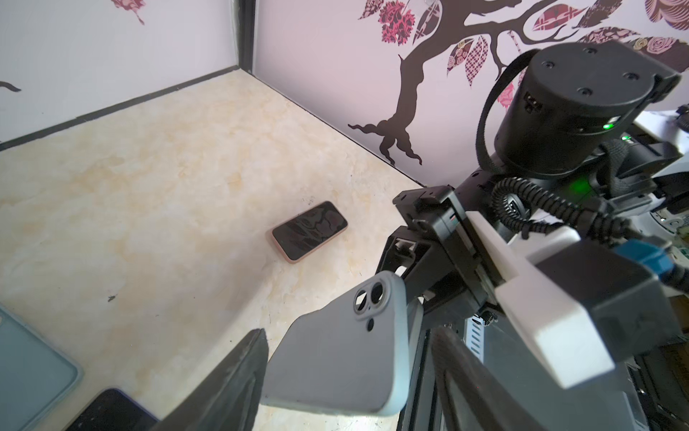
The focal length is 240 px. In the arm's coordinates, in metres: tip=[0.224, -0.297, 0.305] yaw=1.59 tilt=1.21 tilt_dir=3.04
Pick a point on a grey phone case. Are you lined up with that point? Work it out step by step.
Grey phone case: at (335, 372)
Spot straight below the gripper: (304, 381)
Gap right in the picture ~ 0.015 m
Gap up in the picture ~ 0.002 m
Picture right, in the arm's axes = (cos(yaw), sin(yaw)) = (cos(1.59), sin(1.59)) = (-0.019, 1.000)
Picture up, in the arm's axes = (-sin(yaw), cos(yaw)) = (-1.000, -0.019)
Move = gap right * picture right + gap up * picture up = 0.015 * (-0.019, 1.000) + 0.002 * (-1.000, -0.019) = (-0.002, 0.015) m
Target = tip + move = (0.224, -0.297) + (-0.002, 0.015) = (0.222, -0.282) m
Distance to move = sqrt((-0.002)**2 + 0.015**2) = 0.015 m
Lined up (within 0.02 m)? 0.015 < 0.02, so yes
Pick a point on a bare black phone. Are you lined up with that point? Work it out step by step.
Bare black phone: at (108, 411)
Spot straight below the gripper: (304, 381)
Gap right in the picture ~ -0.171 m
Gap up in the picture ~ -0.005 m
Picture right, in the arm's axes = (cos(yaw), sin(yaw)) = (cos(1.59), sin(1.59)) = (-0.019, 1.000)
Picture up, in the arm's axes = (-sin(yaw), cos(yaw)) = (-1.000, -0.019)
Move = gap right * picture right + gap up * picture up = -0.171 * (-0.019, 1.000) + (-0.005) * (-1.000, -0.019) = (0.008, -0.171) m
Target = tip + move = (0.224, -0.297) + (0.008, -0.171) = (0.232, -0.468) m
Distance to move = sqrt(0.008**2 + (-0.171)**2) = 0.171 m
Lined up (within 0.02 m)? 0.171 >= 0.02, so no
